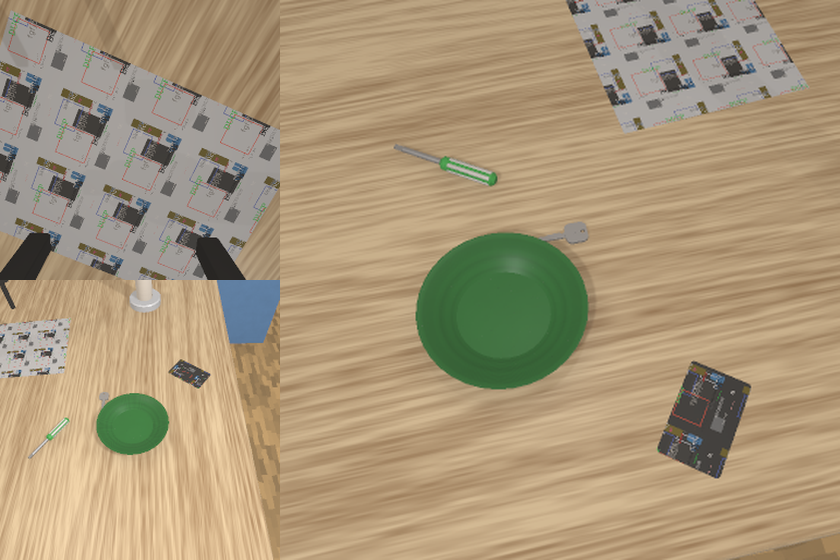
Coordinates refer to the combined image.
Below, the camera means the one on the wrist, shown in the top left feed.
What's the z-distance of the sheet of paper from the camera (meters)? Digits only. 0.206
In image space from the wrist cam, does the gripper go up or down toward the sheet of paper? up
The gripper needs to line up with the sheet of paper; what side-to-side move does that take (meters)? Digits only. Use signs: + is right. -0.009
